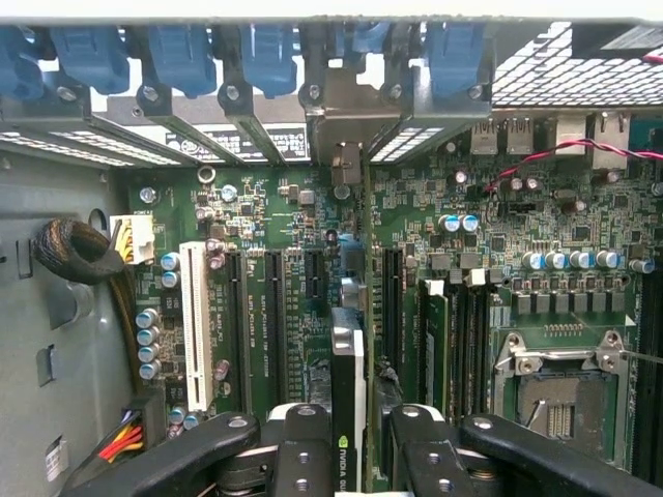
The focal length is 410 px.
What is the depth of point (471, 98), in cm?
10.3
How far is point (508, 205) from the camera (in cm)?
21.2
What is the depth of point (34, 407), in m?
0.150
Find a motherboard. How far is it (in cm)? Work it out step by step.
Pixel: (493, 292)
Endpoints: (139, 333), (640, 294)
Apparent size = √((640 - 139)² + (333 - 294)²) = 503 px
Actual size ≈ 27.0 cm
Depth = focal length × actual size / apparent size = 410 × 27.0 / 503 = 22.0 cm
